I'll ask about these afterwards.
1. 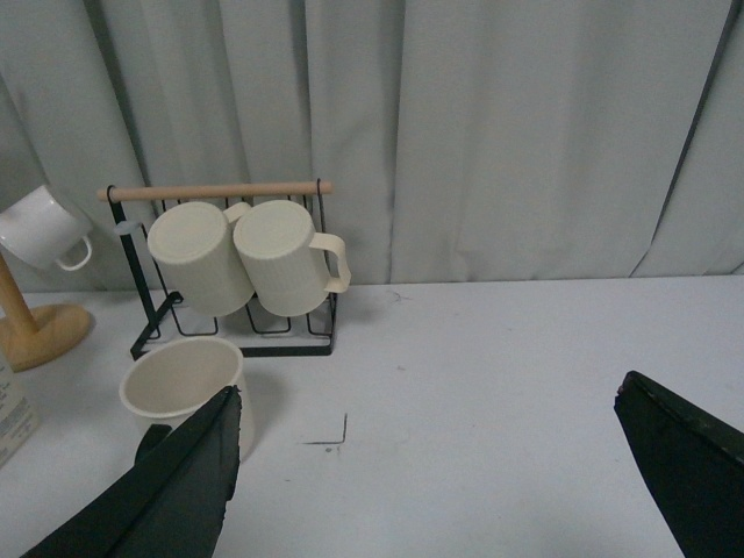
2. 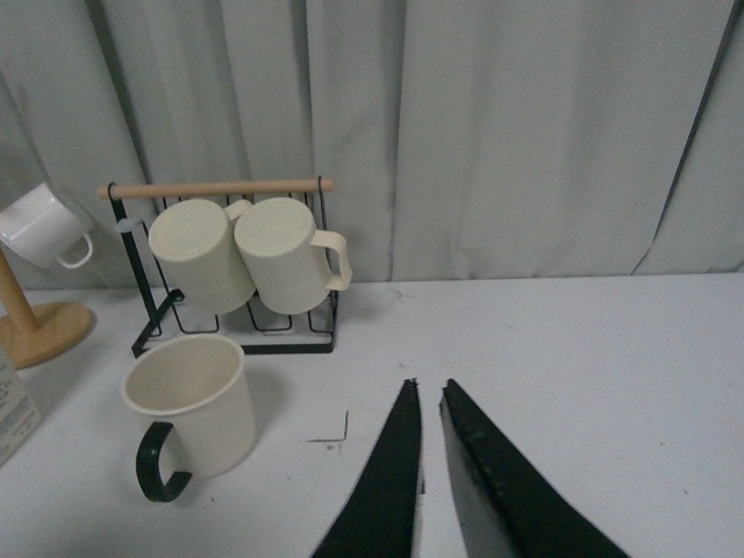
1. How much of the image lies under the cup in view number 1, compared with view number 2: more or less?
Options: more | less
more
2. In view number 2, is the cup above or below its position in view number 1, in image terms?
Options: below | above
below
